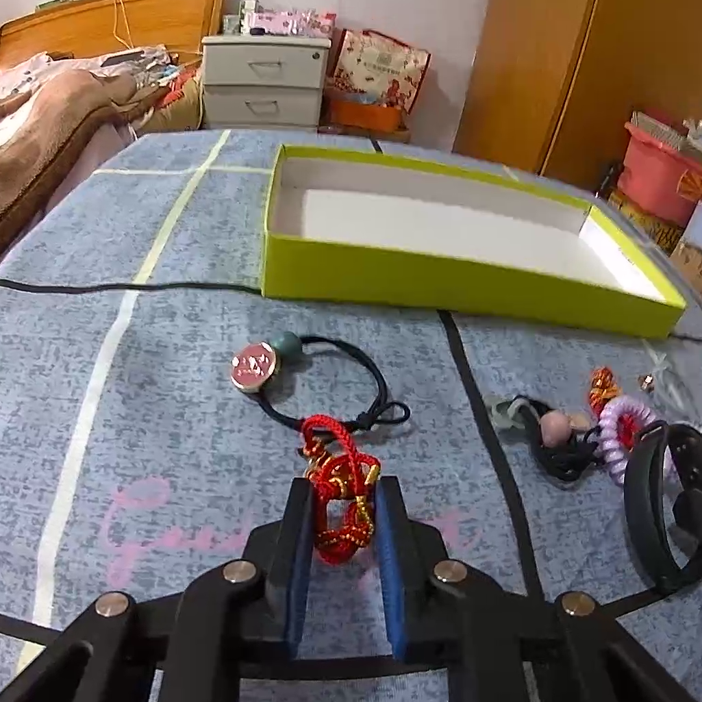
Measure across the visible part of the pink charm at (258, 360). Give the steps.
Actual size ≈ 2.0 cm
Opposite edges: (234, 385), (271, 348)
Size in the image = √((271 - 234)² + (385 - 348)²) = 52 px
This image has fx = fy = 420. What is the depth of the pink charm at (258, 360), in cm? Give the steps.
Distance from the camera = focal length · actual size / size in the image = 420 · 2.0 / 52 = 16.2 cm
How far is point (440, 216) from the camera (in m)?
0.287
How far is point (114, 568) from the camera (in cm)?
10.4
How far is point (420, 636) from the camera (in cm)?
6.1
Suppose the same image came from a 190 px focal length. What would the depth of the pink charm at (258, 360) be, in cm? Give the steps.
Distance from the camera = focal length · actual size / size in the image = 190 · 2.0 / 52 = 7.3 cm
